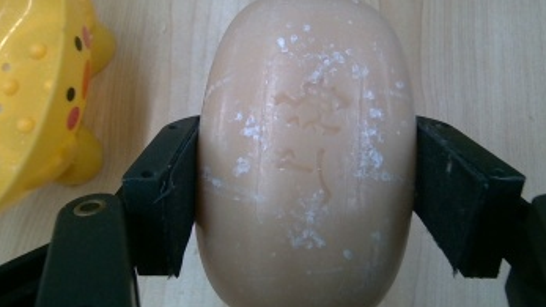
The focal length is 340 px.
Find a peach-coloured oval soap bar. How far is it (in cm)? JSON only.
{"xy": [307, 151], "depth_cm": 7.5}
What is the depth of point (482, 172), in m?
0.07
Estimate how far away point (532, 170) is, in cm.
16.5
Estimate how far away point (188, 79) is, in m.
0.18
